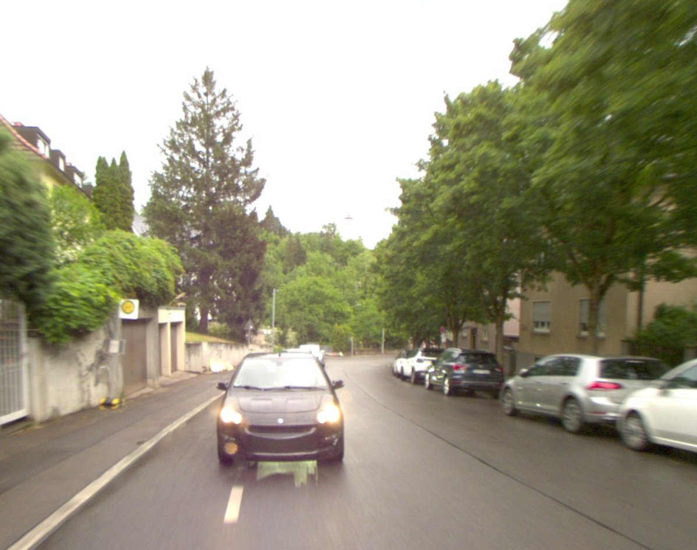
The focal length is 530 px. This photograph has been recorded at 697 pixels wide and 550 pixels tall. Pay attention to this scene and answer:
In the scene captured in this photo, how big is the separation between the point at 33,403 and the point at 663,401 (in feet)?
32.4

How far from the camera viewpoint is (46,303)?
7545 mm

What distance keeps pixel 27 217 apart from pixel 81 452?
3.56 meters

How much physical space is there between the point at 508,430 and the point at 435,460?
13.1 ft

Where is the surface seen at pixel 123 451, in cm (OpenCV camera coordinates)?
(-358, 276, 757)

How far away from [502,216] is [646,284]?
19.4ft

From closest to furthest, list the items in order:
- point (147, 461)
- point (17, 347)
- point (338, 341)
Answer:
point (147, 461) → point (17, 347) → point (338, 341)

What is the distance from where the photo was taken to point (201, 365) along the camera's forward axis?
24035 millimetres

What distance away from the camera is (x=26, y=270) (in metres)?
6.52

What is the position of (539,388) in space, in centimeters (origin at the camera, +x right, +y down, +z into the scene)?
(363, 232, 1116)

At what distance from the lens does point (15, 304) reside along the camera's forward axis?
759cm

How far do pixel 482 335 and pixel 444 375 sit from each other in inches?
852

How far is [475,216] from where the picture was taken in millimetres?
16350

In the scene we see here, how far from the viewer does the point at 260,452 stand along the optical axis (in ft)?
20.9

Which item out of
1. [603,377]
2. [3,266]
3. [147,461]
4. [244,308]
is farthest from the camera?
[244,308]

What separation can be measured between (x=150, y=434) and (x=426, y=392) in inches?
483

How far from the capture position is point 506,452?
8.44 meters

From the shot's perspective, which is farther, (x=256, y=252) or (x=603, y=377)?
(x=256, y=252)

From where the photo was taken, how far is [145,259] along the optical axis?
1403 centimetres

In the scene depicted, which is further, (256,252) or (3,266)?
(256,252)

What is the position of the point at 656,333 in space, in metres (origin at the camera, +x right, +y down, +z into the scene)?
(8.93, 1.94, 17.80)

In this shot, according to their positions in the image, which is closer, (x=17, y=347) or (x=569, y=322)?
(x=17, y=347)

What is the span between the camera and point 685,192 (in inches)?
520
